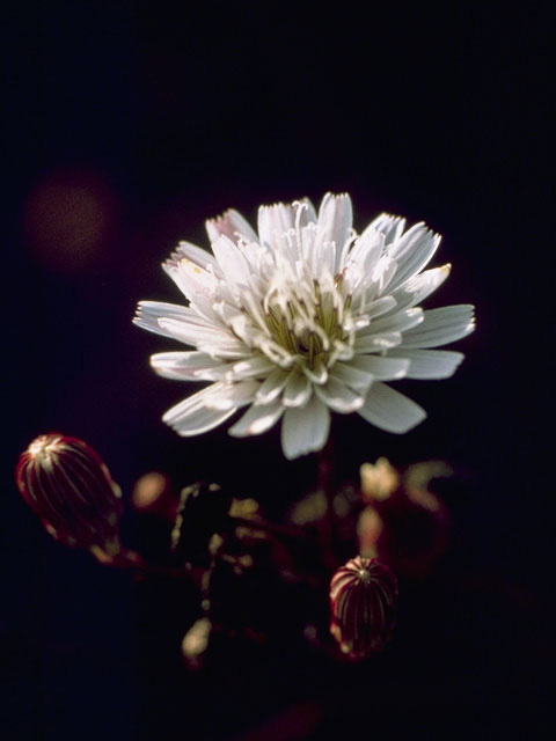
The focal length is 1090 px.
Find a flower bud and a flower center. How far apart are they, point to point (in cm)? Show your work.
Flower bud: pixel (71, 492), depth ≈ 11.6 cm
Flower center: pixel (308, 318), depth ≈ 11.2 cm
Difference across the image ≈ 3.1 cm
Depth difference = 11.6 - 11.2 = 0.4 cm
Distance = √(difference across the image² + depth difference²) = √(3.1² + 0.4²) = 3.1 cm
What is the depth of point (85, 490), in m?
0.117
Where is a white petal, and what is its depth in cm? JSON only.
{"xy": [429, 362], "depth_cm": 10.5}
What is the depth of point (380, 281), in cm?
11.0
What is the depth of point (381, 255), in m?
0.113
